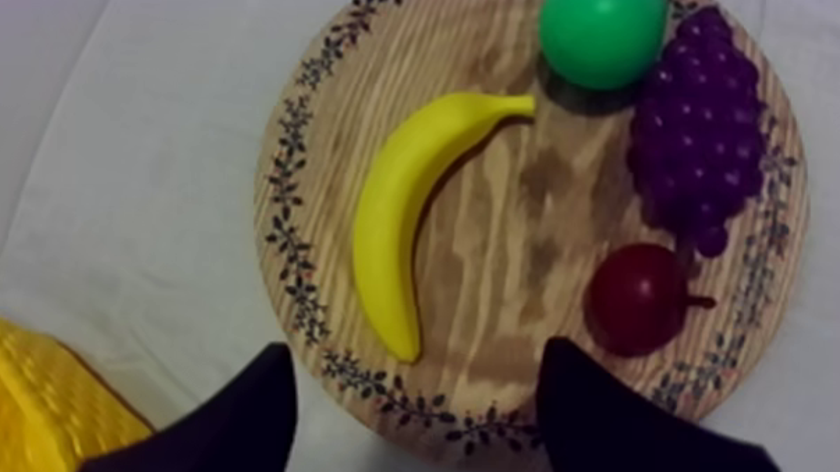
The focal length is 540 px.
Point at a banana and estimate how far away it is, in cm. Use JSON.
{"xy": [401, 224], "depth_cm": 28.4}
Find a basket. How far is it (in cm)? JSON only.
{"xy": [13, 425], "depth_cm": 36.3}
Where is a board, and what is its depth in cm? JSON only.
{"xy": [513, 273], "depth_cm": 29.3}
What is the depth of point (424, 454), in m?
0.278
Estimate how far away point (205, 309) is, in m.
0.348
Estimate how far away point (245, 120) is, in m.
0.365
